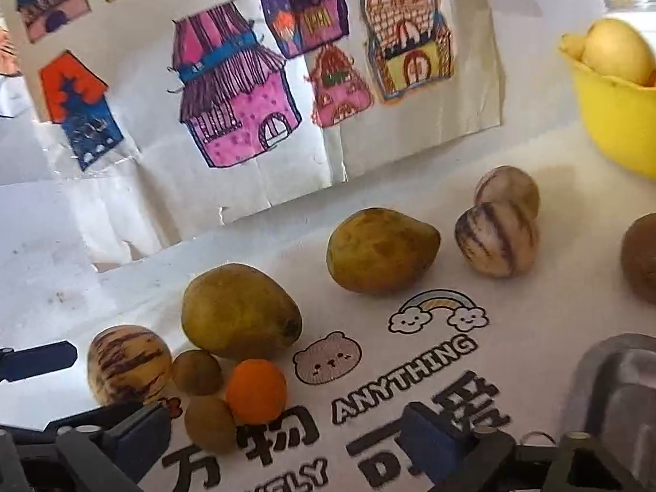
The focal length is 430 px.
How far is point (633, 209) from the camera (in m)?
0.24
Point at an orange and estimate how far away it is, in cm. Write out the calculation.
Pixel: (257, 387)
Edge pixels: (255, 359), (255, 424)
Size in pixels = 424 - 359 = 65 px
Physical size ≈ 3.2 cm
Depth = focal length * physical size / size in pixels = 430 * 3.2 / 65 = 21.2 cm
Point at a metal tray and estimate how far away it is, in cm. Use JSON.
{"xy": [629, 397], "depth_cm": 15.4}
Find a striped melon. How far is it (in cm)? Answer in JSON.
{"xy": [129, 364], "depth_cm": 21.6}
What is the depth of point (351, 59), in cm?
26.2
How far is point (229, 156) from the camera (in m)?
0.28
